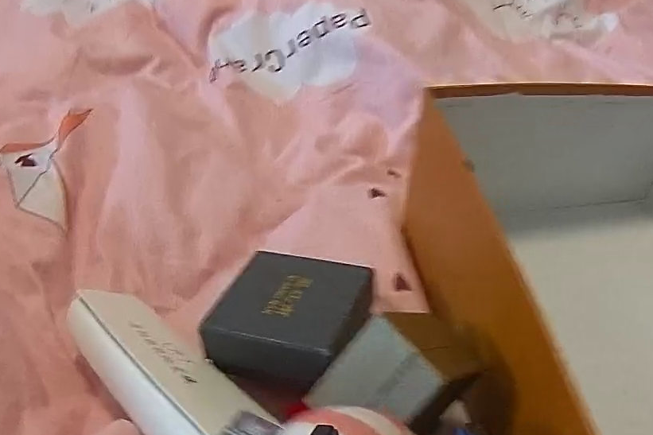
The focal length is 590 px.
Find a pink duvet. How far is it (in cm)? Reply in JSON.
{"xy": [157, 85], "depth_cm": 44.4}
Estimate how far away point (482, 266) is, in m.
0.279
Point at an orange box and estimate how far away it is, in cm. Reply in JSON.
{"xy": [452, 212], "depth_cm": 30.6}
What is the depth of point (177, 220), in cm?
36.4
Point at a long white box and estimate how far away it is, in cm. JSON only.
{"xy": [149, 371], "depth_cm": 26.2}
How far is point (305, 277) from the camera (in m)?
0.310
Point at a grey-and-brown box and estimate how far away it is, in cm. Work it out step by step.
Location: (388, 371)
Edge pixels: (349, 343), (437, 416)
Size in pixels = √((437 − 349)² + (416 − 343)²) = 114 px
Real size ≈ 5.0 cm
Distance from the camera = focal length × real size ÷ size in pixels = 590 × 5.0 ÷ 114 = 25.9 cm
